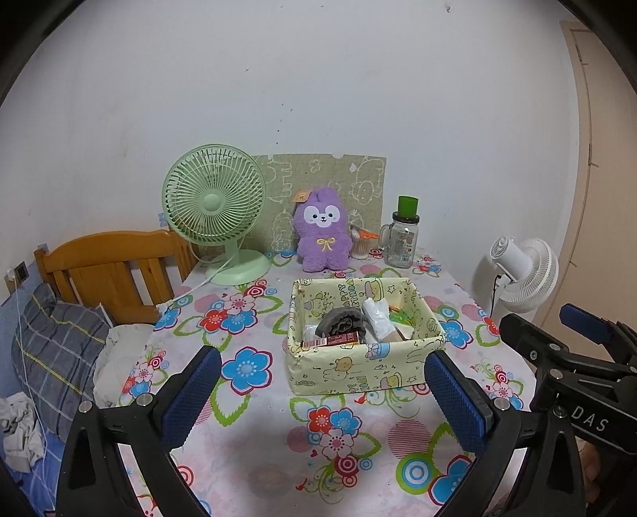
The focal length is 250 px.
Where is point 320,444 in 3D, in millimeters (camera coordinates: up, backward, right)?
(-200, -246, -1)

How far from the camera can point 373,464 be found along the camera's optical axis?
219 mm

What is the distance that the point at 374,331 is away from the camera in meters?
0.334

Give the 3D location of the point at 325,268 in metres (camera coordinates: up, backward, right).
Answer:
(0.024, -0.630, 0.011)

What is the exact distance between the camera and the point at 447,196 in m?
0.687

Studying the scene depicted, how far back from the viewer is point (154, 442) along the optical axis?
46mm

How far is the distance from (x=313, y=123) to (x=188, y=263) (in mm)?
540

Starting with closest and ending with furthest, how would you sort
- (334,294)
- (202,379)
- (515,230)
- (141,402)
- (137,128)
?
(141,402) < (202,379) < (334,294) < (137,128) < (515,230)

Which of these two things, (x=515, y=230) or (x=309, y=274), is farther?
(x=515, y=230)

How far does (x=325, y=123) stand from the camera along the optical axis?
557 mm

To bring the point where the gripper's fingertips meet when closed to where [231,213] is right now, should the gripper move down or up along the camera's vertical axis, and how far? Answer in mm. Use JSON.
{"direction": "up", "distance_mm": 160}

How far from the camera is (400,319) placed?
354mm

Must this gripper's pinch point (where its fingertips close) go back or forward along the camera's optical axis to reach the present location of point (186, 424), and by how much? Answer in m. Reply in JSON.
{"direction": "back", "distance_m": 0.061}

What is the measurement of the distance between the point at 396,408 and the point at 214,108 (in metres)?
0.770

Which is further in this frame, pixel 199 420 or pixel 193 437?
pixel 199 420

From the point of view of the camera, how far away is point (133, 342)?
471 mm

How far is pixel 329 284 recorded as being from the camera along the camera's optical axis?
0.389m

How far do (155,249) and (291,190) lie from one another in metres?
0.459

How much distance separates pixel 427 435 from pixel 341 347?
17.0 centimetres

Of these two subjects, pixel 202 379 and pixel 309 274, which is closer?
pixel 202 379

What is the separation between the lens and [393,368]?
0.285 m

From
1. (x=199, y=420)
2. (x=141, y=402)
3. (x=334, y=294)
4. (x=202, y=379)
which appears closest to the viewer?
(x=141, y=402)

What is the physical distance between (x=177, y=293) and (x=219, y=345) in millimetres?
231

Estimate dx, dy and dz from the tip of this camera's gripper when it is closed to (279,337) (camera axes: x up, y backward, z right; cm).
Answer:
(-6.8, -28.2, -7.2)

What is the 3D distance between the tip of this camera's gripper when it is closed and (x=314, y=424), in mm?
206

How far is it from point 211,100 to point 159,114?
0.168 metres

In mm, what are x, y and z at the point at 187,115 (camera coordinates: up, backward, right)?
(447, -489, -368)
